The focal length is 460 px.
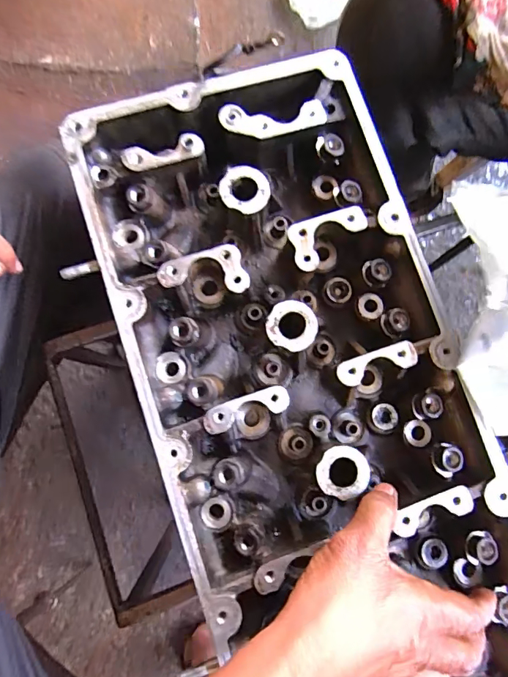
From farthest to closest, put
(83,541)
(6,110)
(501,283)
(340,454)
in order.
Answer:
(6,110) > (83,541) > (340,454) > (501,283)

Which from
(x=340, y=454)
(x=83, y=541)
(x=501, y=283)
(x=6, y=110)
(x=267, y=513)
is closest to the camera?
(x=501, y=283)

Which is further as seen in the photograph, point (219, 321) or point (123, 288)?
point (219, 321)

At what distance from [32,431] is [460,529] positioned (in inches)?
28.82

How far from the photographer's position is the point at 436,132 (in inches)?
16.30

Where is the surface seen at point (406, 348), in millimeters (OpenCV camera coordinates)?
(109, 7, 318)

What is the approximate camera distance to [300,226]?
330mm

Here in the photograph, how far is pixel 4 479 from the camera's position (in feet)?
2.68

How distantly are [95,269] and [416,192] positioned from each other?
52.0 centimetres

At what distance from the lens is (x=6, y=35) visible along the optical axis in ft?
2.95

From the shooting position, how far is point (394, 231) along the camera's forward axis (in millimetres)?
335

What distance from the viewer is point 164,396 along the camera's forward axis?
1.028 feet

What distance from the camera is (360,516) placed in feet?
0.91

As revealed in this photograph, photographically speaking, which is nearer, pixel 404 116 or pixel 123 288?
pixel 123 288

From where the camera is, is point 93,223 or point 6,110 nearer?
point 93,223

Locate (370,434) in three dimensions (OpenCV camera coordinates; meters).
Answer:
(0.093, 0.075, 0.357)

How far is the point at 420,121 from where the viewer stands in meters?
0.40

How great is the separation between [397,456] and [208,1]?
1037mm

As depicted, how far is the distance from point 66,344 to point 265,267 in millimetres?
201

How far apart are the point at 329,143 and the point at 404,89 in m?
0.10

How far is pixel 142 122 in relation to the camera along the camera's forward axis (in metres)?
0.35

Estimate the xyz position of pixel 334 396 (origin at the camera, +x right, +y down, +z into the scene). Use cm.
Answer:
(6.5, 4.6, 35.9)

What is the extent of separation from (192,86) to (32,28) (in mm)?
781
